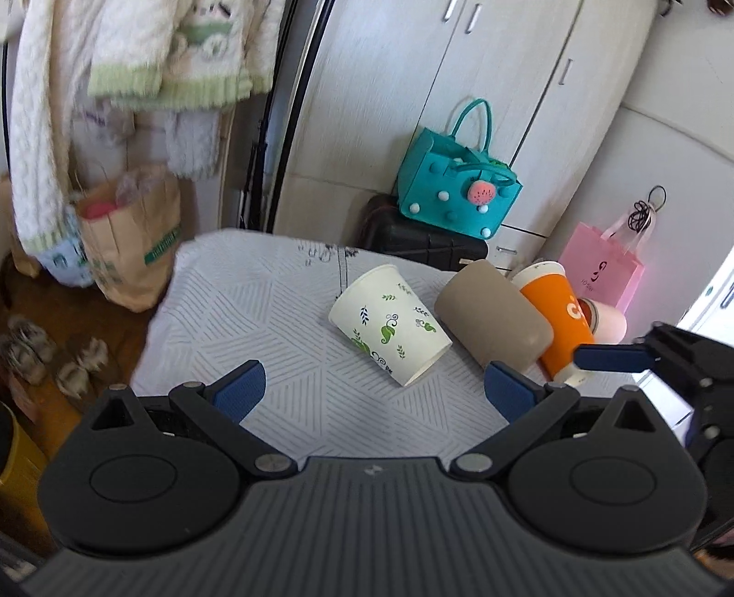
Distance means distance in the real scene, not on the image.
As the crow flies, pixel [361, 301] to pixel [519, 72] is 0.92 m.
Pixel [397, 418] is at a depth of 0.24 m.
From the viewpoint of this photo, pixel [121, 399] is 0.07 m away.
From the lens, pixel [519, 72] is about 0.78 m away.
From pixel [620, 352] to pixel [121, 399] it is 0.26 m.
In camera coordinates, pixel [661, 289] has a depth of 0.71 m.
